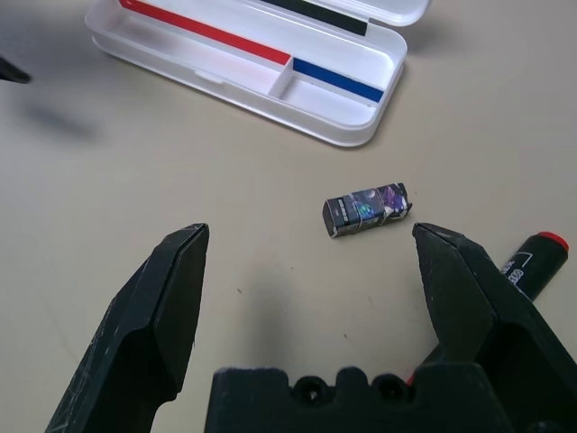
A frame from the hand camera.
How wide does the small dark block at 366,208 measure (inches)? about 0.8 inches
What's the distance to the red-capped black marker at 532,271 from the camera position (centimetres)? about 16.6 centimetres
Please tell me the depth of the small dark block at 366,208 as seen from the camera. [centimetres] about 17.5 centimetres
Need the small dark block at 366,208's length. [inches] about 1.7 inches
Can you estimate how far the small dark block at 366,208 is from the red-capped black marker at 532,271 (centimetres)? about 8.3 centimetres
